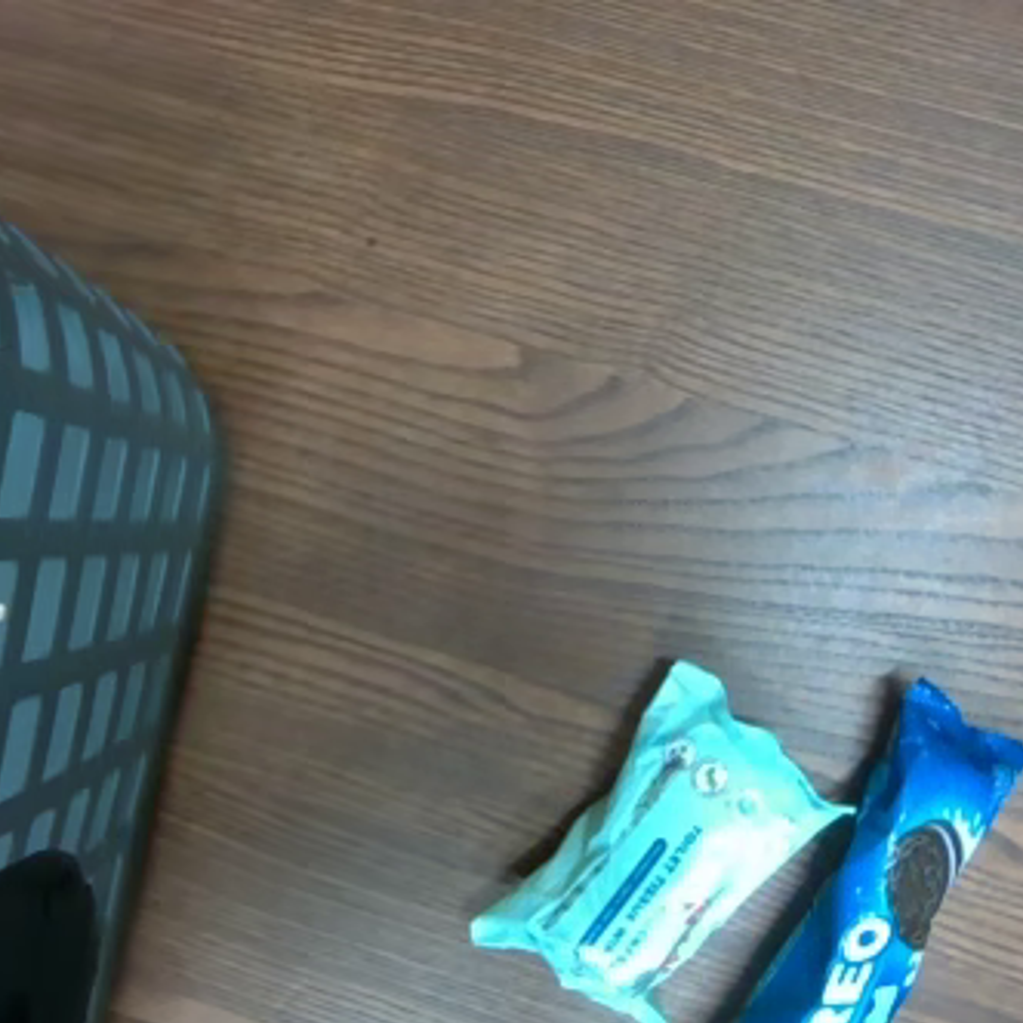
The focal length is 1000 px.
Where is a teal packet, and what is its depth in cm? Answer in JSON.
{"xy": [710, 811], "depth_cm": 35.6}
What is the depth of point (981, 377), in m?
0.384
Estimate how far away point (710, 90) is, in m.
0.387
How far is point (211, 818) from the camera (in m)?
0.398
